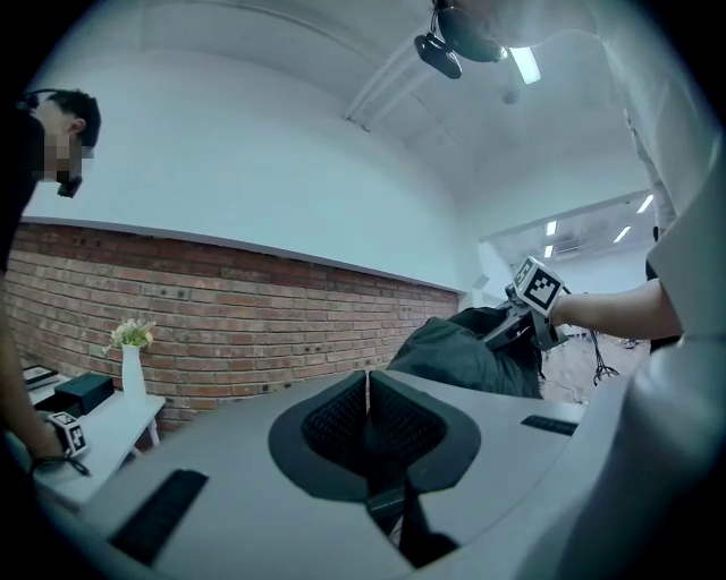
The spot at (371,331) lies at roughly 1.104 m from the camera.
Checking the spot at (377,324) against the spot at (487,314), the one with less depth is the spot at (487,314).
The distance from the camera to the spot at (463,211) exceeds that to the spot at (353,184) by 1.070 m.
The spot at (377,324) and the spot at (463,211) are 2.114 m apart.
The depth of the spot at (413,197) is 1.478 m.
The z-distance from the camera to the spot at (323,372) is 0.864 m.
